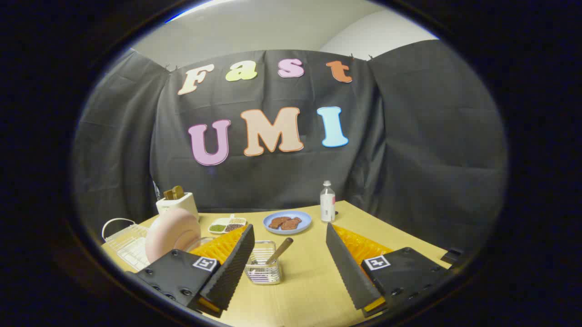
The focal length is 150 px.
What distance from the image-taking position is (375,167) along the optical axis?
92.4 centimetres

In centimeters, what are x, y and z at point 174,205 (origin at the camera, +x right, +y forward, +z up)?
(-43.5, 39.7, -15.1)

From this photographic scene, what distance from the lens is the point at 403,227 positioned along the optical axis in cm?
73.2

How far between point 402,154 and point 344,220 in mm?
654

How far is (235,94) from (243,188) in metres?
0.679

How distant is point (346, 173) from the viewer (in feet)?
2.982

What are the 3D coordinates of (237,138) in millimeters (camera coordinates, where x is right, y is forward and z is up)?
(-332, 815, 211)

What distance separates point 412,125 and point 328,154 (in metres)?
0.628

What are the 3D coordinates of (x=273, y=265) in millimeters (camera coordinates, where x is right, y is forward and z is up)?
(-40, 228, -211)

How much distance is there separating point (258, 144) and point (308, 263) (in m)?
0.741

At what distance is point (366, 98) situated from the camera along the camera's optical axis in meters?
0.873

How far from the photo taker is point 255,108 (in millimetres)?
806

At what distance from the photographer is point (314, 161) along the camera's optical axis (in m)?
0.910

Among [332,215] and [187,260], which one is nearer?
[187,260]

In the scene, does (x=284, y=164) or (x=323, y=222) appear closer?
(x=323, y=222)

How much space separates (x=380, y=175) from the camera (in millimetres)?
943

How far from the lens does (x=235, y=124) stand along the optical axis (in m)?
0.800

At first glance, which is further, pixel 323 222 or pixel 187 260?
pixel 323 222

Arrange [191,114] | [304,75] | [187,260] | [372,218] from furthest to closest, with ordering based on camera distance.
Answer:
[304,75]
[191,114]
[372,218]
[187,260]

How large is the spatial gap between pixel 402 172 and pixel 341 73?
93.1 centimetres

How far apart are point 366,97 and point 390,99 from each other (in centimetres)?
19.5

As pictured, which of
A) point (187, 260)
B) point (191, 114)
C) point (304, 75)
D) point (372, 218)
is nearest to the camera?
point (187, 260)

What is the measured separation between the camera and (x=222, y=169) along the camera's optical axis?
0.821 m
